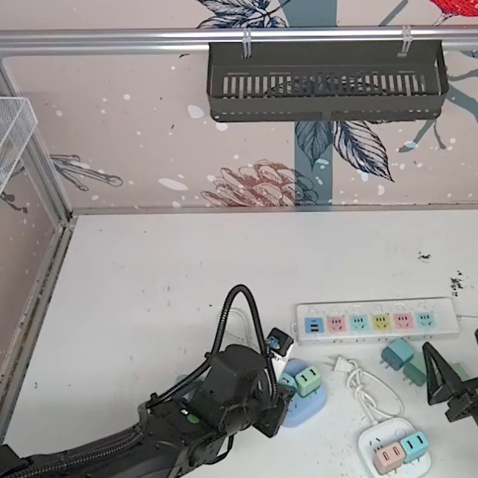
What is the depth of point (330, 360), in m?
0.980
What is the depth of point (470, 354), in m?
0.995
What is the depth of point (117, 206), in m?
1.265
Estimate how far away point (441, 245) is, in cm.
115.8
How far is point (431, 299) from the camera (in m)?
1.038
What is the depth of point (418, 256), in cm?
114.6
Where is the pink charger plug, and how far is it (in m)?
(389, 459), 0.799 m
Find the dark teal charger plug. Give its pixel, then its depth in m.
(397, 354), 0.964 m
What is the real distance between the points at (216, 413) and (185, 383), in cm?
5.7
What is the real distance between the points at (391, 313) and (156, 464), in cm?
56.4
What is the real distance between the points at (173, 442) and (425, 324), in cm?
56.2
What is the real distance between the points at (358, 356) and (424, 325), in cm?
13.7
